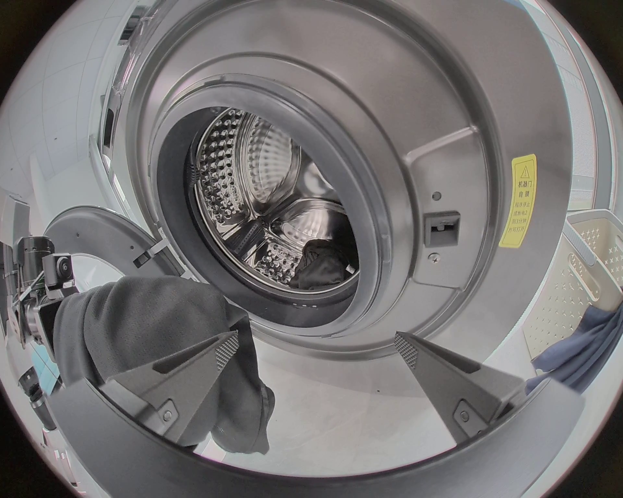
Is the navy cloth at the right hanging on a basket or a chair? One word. Basket
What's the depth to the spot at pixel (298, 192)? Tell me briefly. Depth: 41.9 centimetres.
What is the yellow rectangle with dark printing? It is a warning label stuck on the machine.
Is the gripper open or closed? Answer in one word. Open
